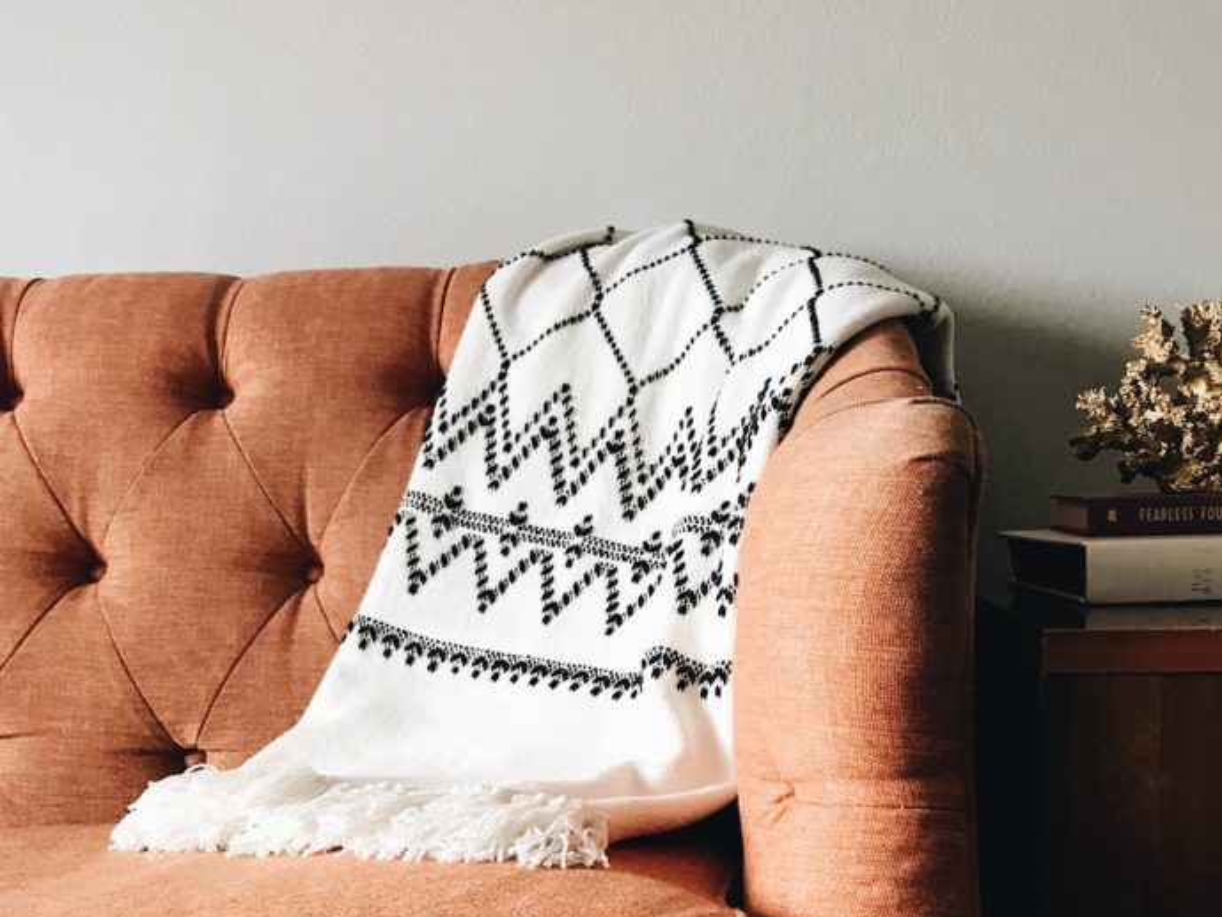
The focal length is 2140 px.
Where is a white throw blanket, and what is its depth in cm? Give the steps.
Pixel: (552, 570)
Edge pixels: (353, 846), (779, 250)
Span in the image = √((779 - 353)² + (846 - 250)²) = 733 px
Actual span ≈ 43.1 cm
Distance from the camera = focal length · actual span / span in the image = 2140 · 43.1 / 733 = 125.8 cm
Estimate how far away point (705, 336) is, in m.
1.294
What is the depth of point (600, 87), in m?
1.463
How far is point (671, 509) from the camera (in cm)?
126.2
